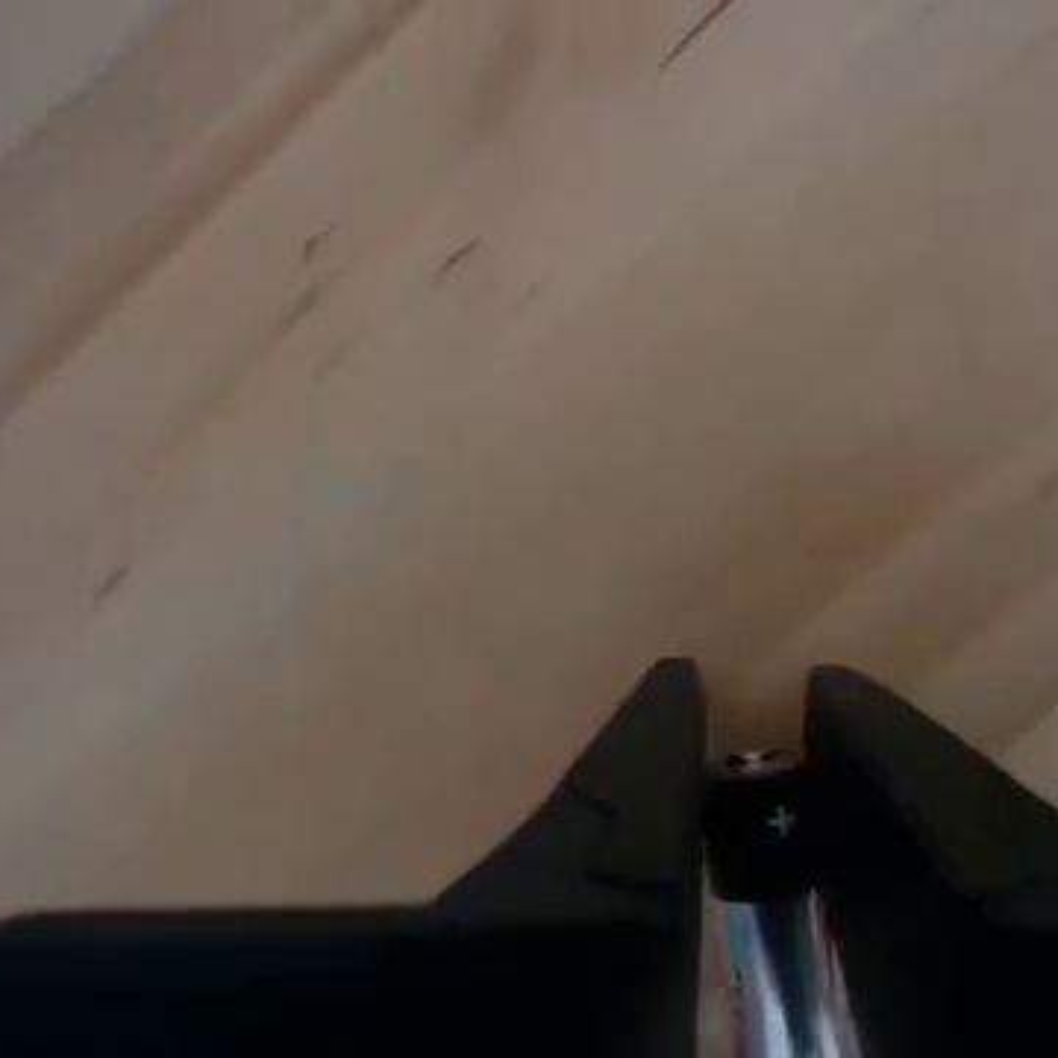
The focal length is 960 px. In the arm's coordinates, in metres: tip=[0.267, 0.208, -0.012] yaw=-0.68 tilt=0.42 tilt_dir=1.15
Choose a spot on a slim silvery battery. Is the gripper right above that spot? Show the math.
Slim silvery battery: pixel (768, 886)
Where the gripper would land: (753, 703)
Gap right in the image ≈ 0.002 m
Gap up in the image ≈ -0.015 m
Image right, in the arm's axes = (cos(yaw), sin(yaw)) = (cos(-0.68), sin(-0.68)) = (0.778, -0.629)
Image up, in the arm's axes = (-sin(yaw), cos(yaw)) = (0.629, 0.778)
Move = gap right * image right + gap up * image up = 0.002 * (0.778, -0.629) + (-0.015) * (0.629, 0.778) = (-0.008, -0.013) m
Target = tip + move = (0.267, 0.208) + (-0.008, -0.013) = (0.259, 0.195) m
Length of the move = sqrt((-0.008)^2 + (-0.013)^2) = 0.015 m
Lined up (within 0.02 m)? 0.015 < 0.02, so yes
